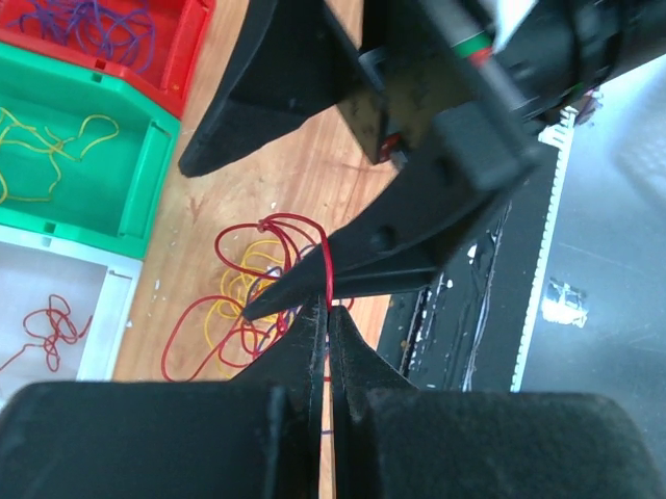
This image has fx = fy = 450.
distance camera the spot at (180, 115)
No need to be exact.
38 cm.
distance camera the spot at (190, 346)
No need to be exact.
39 cm.
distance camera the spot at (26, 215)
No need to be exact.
30 cm.
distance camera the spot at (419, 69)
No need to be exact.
13 cm.
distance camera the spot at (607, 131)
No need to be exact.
54 cm.
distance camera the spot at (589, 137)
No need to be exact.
54 cm.
